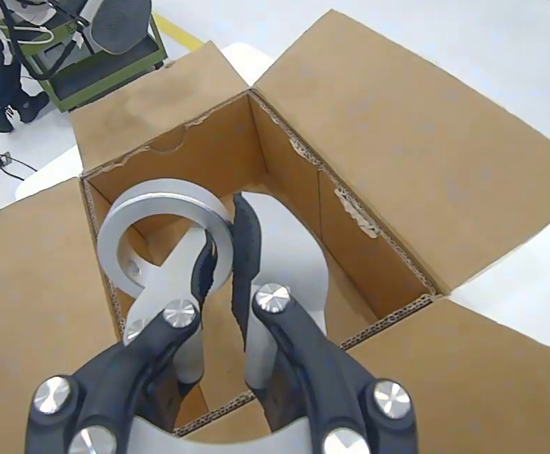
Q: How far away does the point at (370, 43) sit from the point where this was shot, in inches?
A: 12.9in
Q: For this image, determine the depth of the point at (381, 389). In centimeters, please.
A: 7.4cm
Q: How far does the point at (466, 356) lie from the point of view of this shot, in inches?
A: 7.1in
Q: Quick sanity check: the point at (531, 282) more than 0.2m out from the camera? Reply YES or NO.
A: YES
